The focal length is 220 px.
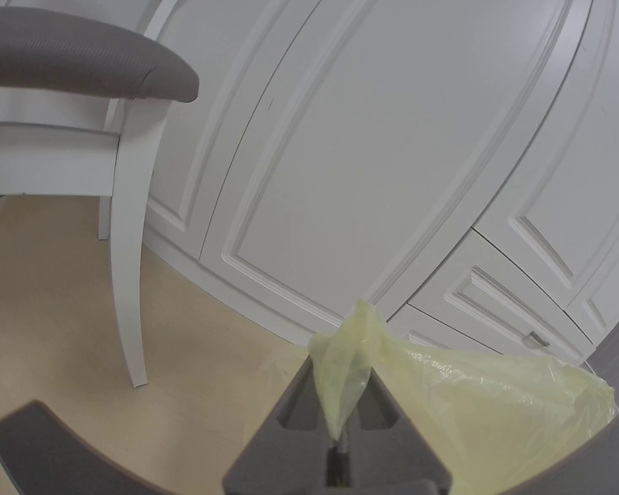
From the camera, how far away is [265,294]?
0.457m

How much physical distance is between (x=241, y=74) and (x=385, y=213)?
0.323 m

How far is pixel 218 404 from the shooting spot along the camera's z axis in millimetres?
332

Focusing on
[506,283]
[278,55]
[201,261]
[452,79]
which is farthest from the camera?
[201,261]

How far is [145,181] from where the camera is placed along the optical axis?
0.126 meters

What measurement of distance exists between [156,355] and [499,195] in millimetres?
656

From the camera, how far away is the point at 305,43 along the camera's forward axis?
0.247 meters

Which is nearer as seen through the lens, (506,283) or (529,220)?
(529,220)

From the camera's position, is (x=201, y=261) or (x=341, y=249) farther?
(x=201, y=261)

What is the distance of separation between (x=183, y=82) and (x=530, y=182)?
1.523ft

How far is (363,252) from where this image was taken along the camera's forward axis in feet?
1.205

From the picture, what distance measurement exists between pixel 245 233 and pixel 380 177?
25.8 centimetres

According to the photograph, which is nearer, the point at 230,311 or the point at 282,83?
the point at 282,83

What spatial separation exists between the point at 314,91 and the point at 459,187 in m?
0.266

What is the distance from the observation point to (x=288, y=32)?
244mm

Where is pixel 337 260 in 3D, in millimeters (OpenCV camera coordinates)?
(48, 24, 386)

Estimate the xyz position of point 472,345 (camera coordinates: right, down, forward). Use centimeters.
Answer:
(36.7, 23.4, 40.0)

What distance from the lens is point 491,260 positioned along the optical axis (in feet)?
1.028

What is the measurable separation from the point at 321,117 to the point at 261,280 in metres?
0.323

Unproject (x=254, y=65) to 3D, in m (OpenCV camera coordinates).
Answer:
(-0.094, -0.281, 0.276)

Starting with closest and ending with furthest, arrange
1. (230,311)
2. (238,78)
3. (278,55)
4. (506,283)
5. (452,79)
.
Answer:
(452,79), (278,55), (238,78), (506,283), (230,311)

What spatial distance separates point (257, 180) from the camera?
0.356m

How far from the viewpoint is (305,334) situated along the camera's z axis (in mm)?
492
